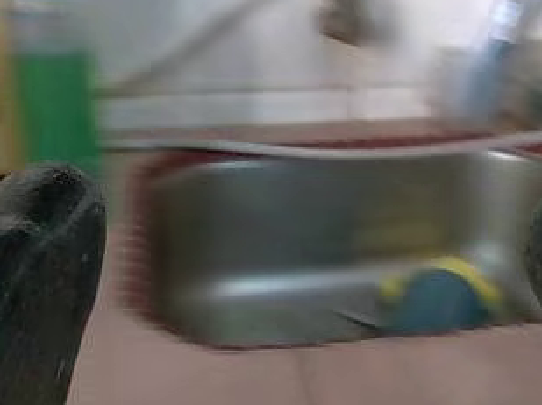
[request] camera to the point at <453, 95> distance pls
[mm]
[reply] I'd estimate 729 mm.
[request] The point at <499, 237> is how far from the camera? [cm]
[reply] Depth: 73.6 cm.
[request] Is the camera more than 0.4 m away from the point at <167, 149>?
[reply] Yes
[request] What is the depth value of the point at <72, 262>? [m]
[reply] I'd say 0.089 m.
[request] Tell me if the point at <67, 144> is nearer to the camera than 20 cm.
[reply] No
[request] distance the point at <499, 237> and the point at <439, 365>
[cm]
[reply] Best guess: 39.2 cm.
